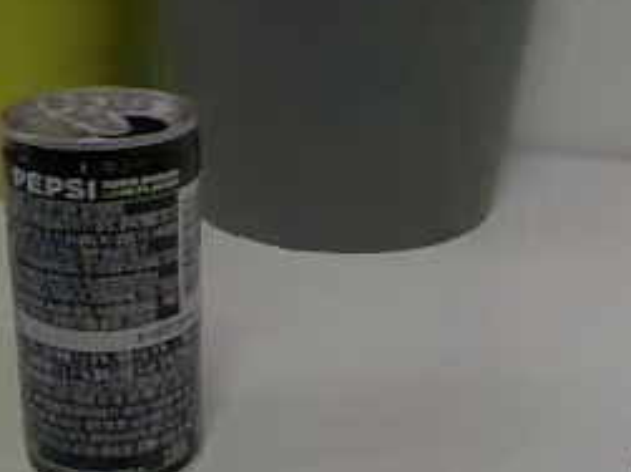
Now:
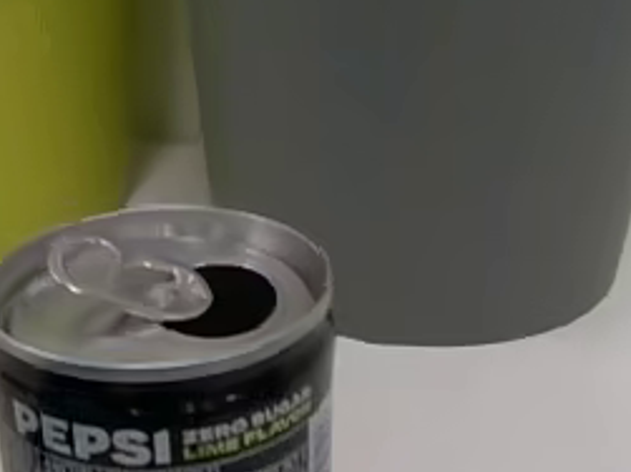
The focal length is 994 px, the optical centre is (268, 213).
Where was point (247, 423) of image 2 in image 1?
[139, 181]
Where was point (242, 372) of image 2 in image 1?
[137, 150]
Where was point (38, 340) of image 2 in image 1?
[29, 134]
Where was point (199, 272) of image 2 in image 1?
[125, 117]
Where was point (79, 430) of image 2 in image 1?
[48, 179]
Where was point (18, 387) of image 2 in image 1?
[16, 159]
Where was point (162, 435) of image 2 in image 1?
[91, 182]
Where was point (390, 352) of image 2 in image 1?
[300, 255]
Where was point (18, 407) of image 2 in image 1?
[15, 171]
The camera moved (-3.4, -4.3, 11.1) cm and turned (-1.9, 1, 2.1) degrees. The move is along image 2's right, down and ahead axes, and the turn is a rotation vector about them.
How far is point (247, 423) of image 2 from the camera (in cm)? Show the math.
In image 1: (139, 181)
Lens distortion: small
Corrected for the turn = (139, 181) rotated by (1.9, -1, -2.1) degrees = (119, 153)
Shift in y = 153 − 423 = -270 px
Pixels from centre = 153 − 213 = -60 px
Depth = (focal length × move down − pixels from centre × move ahead) / shift = (994 × (-4.3) − (-60) × 11.1) / (-270) = (-4274.2 − (-666)) / (-270) = -3608.2 / (-270) = 13.4 cm
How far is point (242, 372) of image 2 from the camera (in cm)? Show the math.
In image 1: (137, 150)
Lens distortion: small
Corrected for the turn = (137, 150) rotated by (1.9, -1, -2.1) degrees = (116, 122)
Shift in y = 122 − 372 = -250 px
Pixels from centre = 122 − 213 = -91 px
Depth = (focal length × move down − pixels from centre × move ahead) / shift = (994 × (-4.3) − (-91) × 11.1) / (-250) = (-4274.2 − (-1010.1)) / (-250) = -3264.1 / (-250) = 13.1 cm
